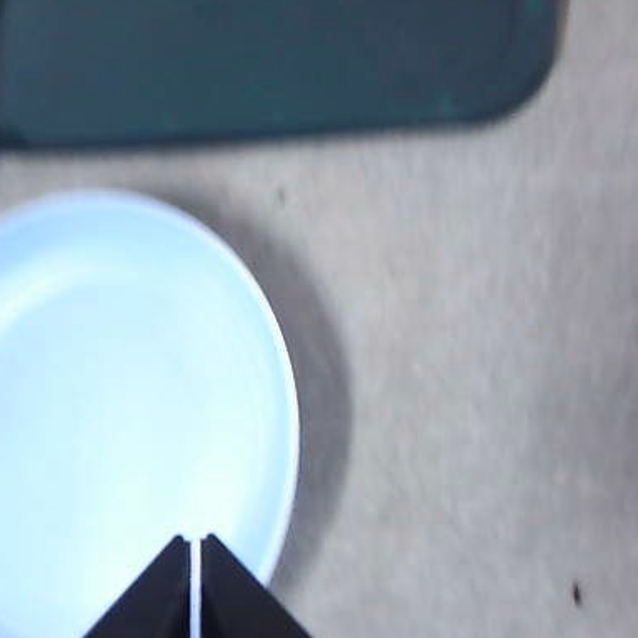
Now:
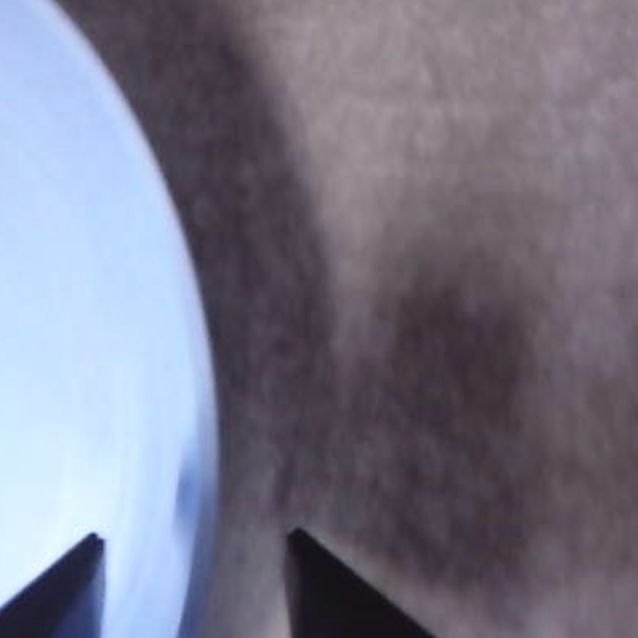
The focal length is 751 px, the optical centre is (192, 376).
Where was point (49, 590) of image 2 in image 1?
on the gripper
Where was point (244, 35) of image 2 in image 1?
[300, 252]
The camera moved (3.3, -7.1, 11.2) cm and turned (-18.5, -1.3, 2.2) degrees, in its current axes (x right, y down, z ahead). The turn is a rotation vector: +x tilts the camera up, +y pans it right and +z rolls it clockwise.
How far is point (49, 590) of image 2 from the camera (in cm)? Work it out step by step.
Match in image 1: it moves with the camera, so can't triangulate
Depth by eye ≈ 10.1 cm
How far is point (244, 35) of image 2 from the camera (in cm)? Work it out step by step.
Match in image 1: (300, 252)
Lens distortion: small
With the camera's turn undone = (300, 252) rotated by (18.5, 1.3, -2.2) degrees = (321, -27)
Parallax in x = 321 - 244 = 77 px
Pixels from centre = 321 - 192 = 129 px
Depth = (focal length × move right - pixels from centre × move ahead) / parallax = (751 × 3.3 - 129 × 11.2) / 77 = (2478.3 - 1444.8) / 77 = 1033.5 / 77 = 13.4 cm
